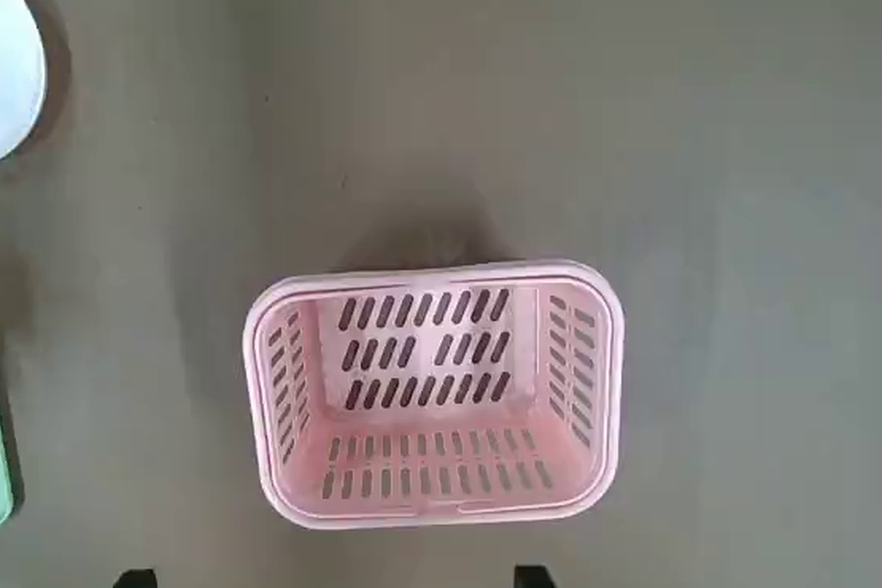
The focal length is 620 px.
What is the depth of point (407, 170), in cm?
55.3
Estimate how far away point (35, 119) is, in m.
0.546
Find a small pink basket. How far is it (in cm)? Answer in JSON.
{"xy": [421, 396], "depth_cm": 61.4}
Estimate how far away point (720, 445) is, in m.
0.614
